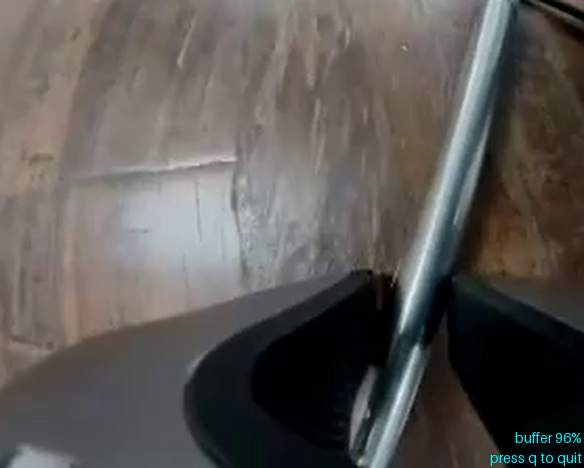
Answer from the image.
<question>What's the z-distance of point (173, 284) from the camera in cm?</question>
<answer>around 15.1 centimeters</answer>
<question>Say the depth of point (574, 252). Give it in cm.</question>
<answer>around 10.4 centimeters</answer>
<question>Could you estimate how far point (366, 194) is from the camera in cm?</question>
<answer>around 13.3 centimeters</answer>
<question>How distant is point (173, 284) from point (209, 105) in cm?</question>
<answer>around 8.5 centimeters</answer>
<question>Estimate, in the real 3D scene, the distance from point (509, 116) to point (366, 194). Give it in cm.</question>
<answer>around 7.8 centimeters</answer>
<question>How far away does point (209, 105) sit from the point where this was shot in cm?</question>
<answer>around 15.8 centimeters</answer>
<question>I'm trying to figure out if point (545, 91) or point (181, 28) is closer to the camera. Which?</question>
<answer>point (545, 91)</answer>
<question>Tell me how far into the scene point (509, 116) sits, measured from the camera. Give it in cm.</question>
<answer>around 11.6 centimeters</answer>
